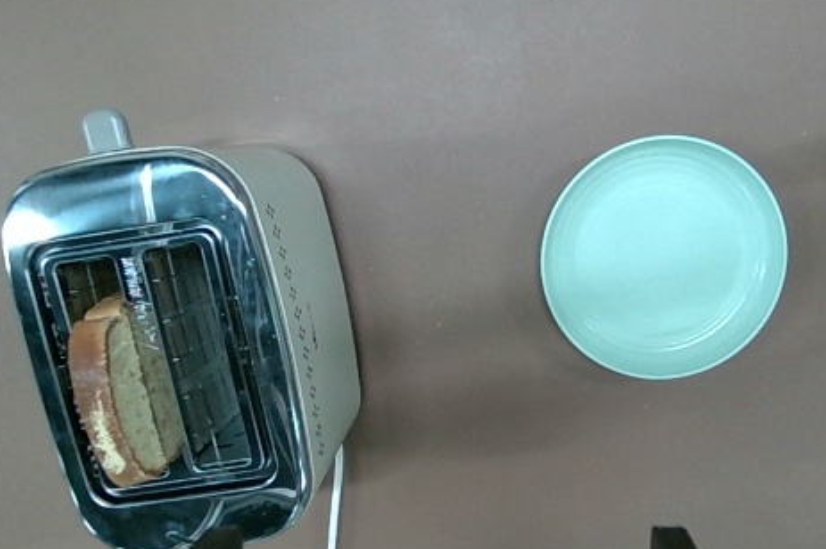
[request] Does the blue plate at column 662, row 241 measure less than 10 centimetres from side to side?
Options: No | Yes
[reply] No
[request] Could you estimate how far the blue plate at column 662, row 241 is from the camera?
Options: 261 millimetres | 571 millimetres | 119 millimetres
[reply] 571 millimetres
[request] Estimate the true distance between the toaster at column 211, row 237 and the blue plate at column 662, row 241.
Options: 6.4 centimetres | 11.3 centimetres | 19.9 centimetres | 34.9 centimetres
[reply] 34.9 centimetres
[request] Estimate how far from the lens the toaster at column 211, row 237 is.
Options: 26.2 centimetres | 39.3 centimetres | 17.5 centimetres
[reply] 39.3 centimetres
